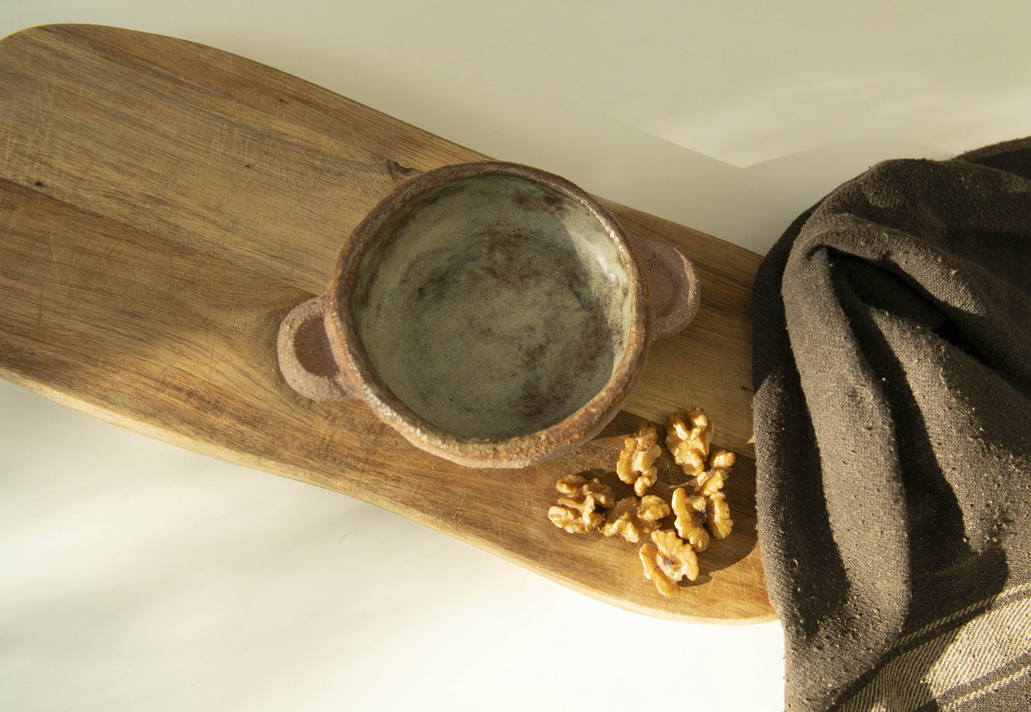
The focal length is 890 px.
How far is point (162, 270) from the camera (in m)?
0.357
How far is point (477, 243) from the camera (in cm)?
36.8
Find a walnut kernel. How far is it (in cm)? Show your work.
Pixel: (639, 458)
Edge pixels: (637, 495), (644, 420)
Size in pixels = √((644 - 637)² + (495 - 420)²) = 75 px
True size ≈ 3.0 cm
Depth = focal length × true size / size in pixels = 890 × 3.0 / 75 = 35.6 cm
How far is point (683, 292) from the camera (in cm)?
34.0
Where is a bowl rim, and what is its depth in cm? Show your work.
Pixel: (419, 424)
Edge pixels: (338, 260), (623, 403)
Size in pixels = √((623 - 338)² + (403 - 260)²) = 319 px
True size ≈ 10.8 cm
Depth = focal length × true size / size in pixels = 890 × 10.8 / 319 = 30.1 cm
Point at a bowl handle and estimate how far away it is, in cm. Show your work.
Pixel: (312, 354)
Edge pixels: (295, 306), (327, 399)
Size in pixels = √((327 - 295)² + (399 - 306)²) = 98 px
True size ≈ 3.5 cm
Depth = focal length × true size / size in pixels = 890 × 3.5 / 98 = 31.8 cm
